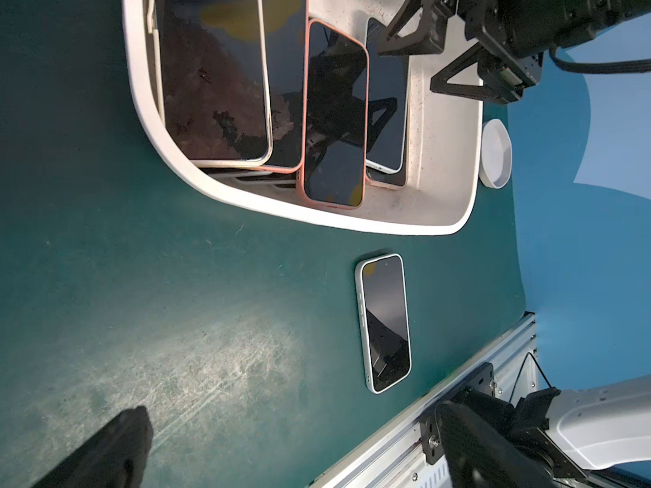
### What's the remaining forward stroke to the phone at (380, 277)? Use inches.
9in in the pointing direction.

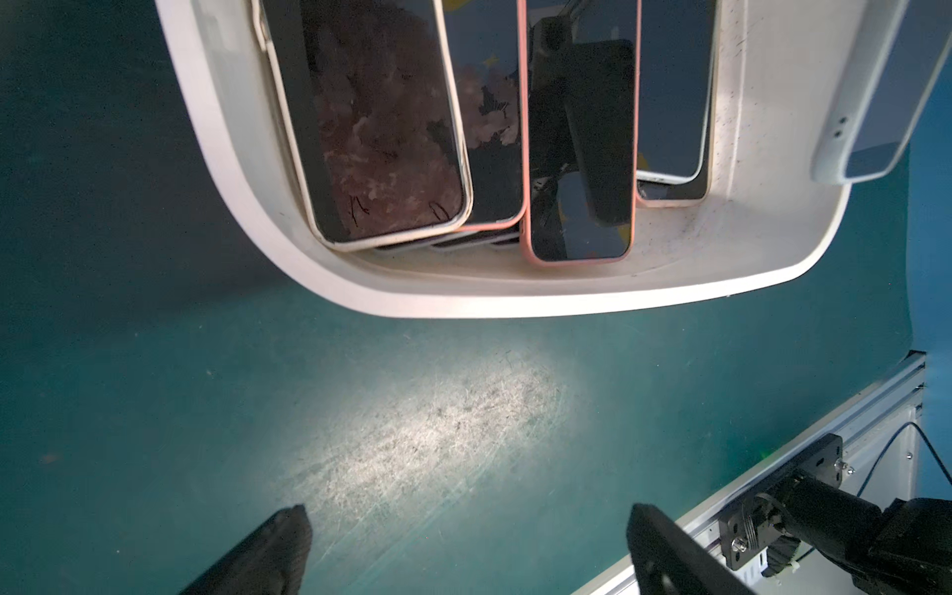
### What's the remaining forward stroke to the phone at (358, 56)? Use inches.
4in in the pointing direction.

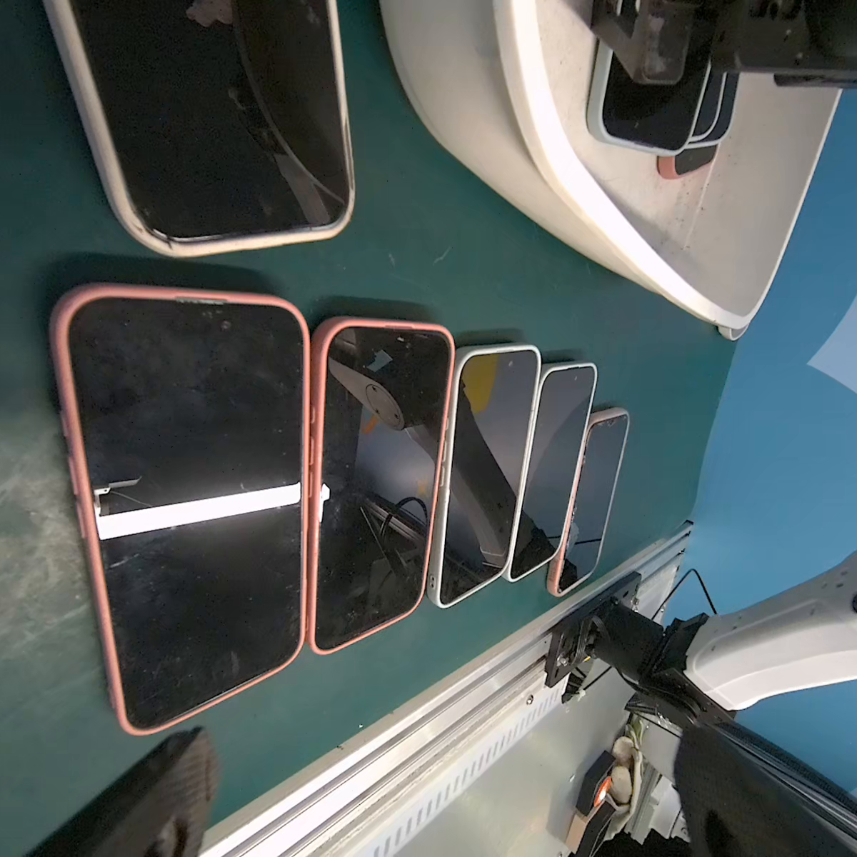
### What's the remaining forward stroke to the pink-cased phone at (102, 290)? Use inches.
3in in the pointing direction.

